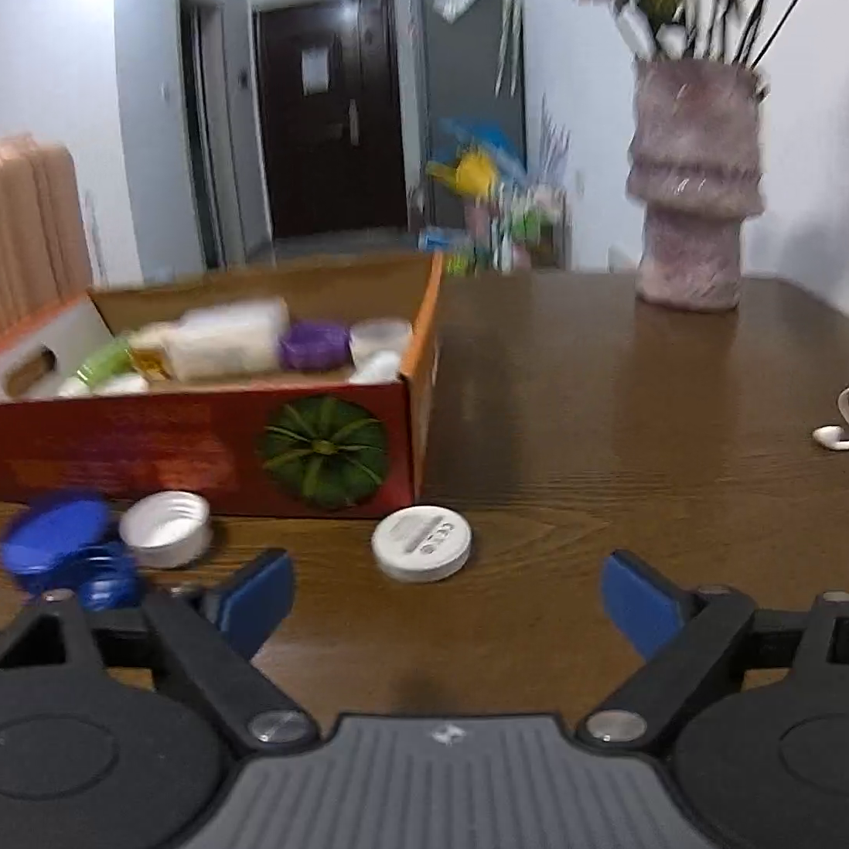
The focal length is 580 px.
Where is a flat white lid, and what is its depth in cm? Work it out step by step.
Pixel: (423, 545)
Endpoints: (370, 544), (472, 544)
Size in pixels = 472 - 370 = 102 px
True size ~ 4.2 cm
Distance from the camera = focal length * true size / size in pixels = 580 * 4.2 / 102 = 23.9 cm
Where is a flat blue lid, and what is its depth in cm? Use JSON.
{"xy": [56, 533], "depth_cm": 23.2}
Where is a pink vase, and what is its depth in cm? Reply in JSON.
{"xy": [697, 205], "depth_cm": 44.4}
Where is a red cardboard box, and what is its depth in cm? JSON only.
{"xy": [141, 444], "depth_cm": 24.4}
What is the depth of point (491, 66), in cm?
253.7
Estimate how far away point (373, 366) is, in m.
0.343
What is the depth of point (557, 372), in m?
0.392
